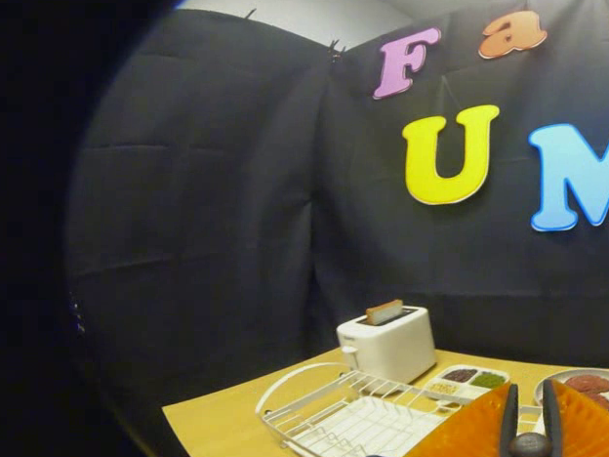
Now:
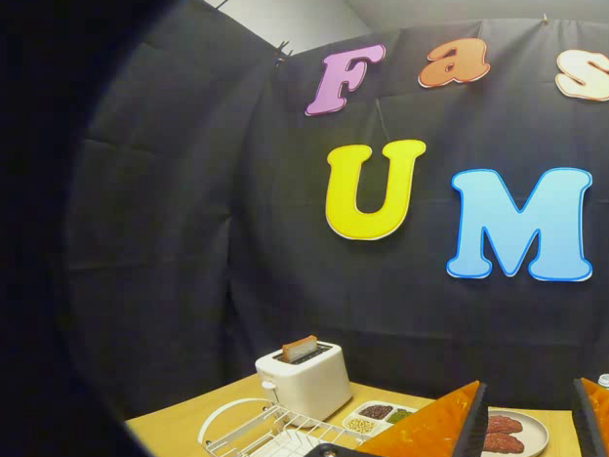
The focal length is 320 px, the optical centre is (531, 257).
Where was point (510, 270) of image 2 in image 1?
[597, 219]
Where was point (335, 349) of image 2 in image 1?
[420, 311]
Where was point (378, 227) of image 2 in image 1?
[459, 189]
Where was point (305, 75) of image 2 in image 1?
[365, 64]
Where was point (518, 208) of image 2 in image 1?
[599, 157]
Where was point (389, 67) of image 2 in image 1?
[448, 46]
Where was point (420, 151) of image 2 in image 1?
[493, 115]
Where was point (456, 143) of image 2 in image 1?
[527, 104]
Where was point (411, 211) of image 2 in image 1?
[491, 171]
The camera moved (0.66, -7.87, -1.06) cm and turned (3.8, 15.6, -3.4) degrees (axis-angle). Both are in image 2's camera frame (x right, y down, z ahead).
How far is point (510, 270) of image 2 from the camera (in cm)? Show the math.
Match in image 1: (597, 219)
Lens distortion: too large to triangulate
Estimated depth ≈ 73.7 cm
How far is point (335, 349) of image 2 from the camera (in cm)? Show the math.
Match in image 1: (420, 311)
Lens distortion: too large to triangulate
Estimated depth ≈ 59.5 cm
